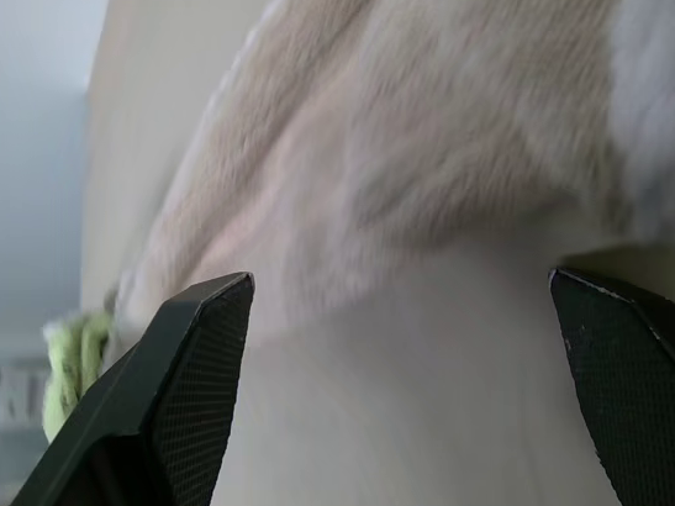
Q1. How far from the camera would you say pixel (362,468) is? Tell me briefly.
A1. The depth of pixel (362,468) is 0.14 m.

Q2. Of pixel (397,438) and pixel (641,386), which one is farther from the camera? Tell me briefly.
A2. Seen from the camera, of pixel (641,386) and pixel (397,438) the further one is pixel (397,438).

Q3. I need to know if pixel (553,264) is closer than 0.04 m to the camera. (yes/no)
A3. no

